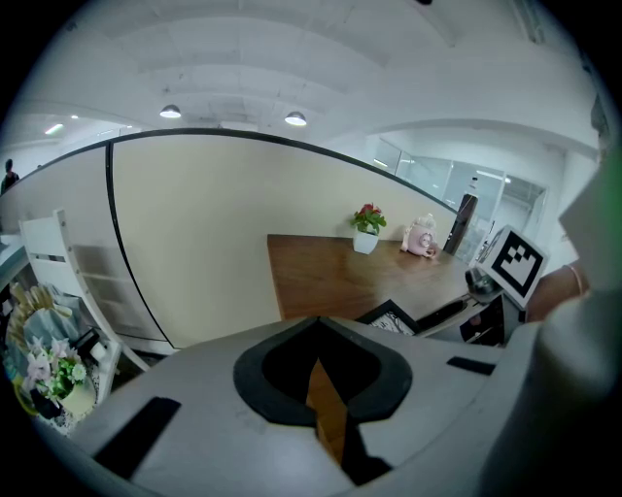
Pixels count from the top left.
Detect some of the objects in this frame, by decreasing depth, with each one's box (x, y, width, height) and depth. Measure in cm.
- pink piggy bank: [400, 215, 37, 42], 50.3 cm
- potted red flower: [351, 204, 36, 50], 40.6 cm

